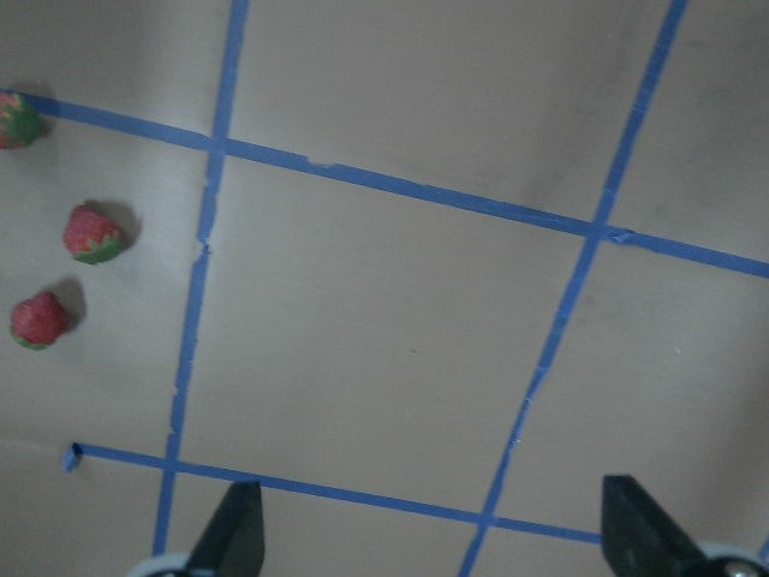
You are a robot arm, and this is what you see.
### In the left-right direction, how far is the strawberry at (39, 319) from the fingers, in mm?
I'd say 228 mm to the left.

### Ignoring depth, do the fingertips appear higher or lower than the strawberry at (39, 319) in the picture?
The fingertips are lower in the picture.

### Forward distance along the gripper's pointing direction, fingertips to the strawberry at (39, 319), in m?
Something like 0.183 m.

